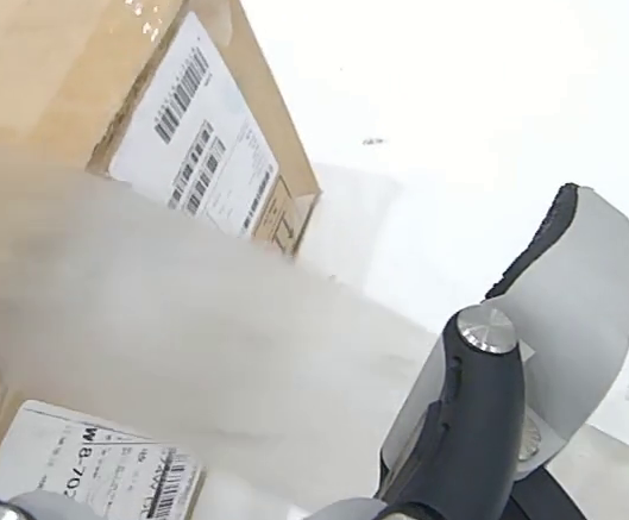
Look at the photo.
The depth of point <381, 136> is 323 millimetres.
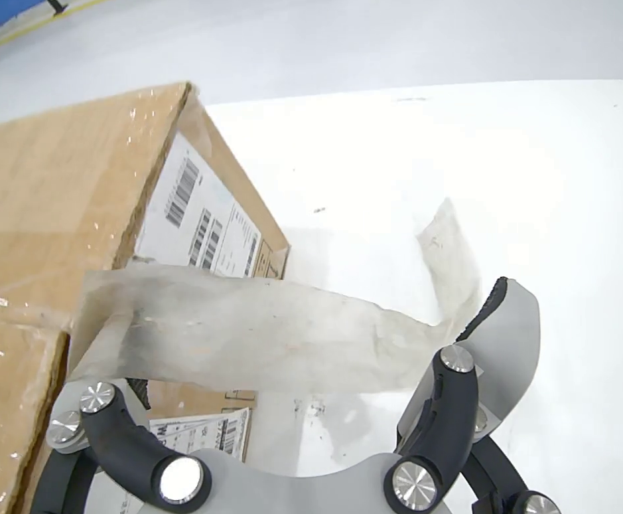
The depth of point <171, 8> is 2027 millimetres.
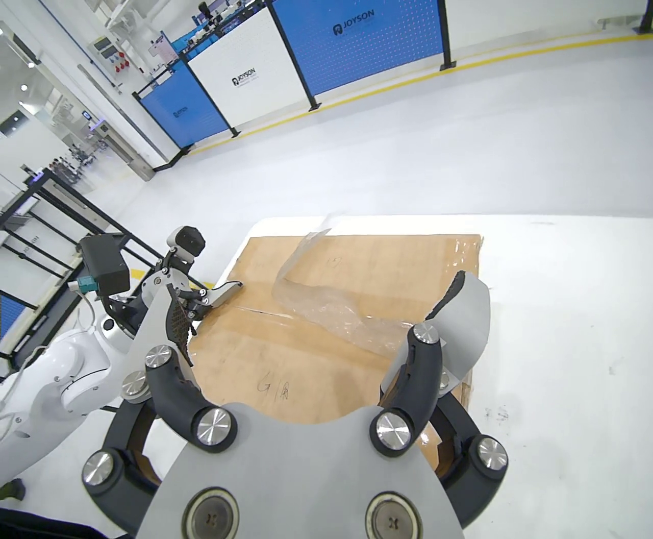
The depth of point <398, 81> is 2257 millimetres.
